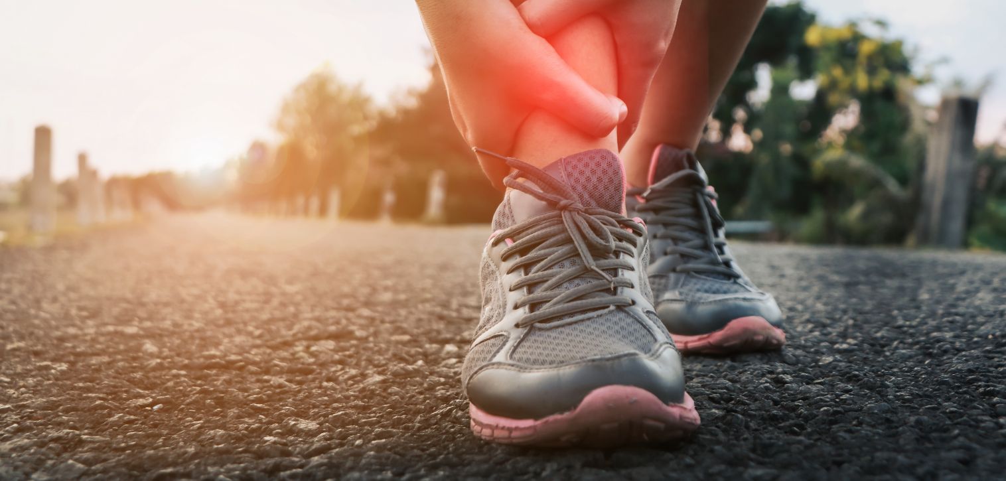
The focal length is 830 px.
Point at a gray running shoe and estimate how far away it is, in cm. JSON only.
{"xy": [571, 317], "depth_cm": 37.8}
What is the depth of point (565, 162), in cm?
40.2
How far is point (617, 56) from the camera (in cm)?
42.2
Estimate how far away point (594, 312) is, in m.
0.380
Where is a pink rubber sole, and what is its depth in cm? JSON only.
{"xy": [594, 422], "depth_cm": 33.1}
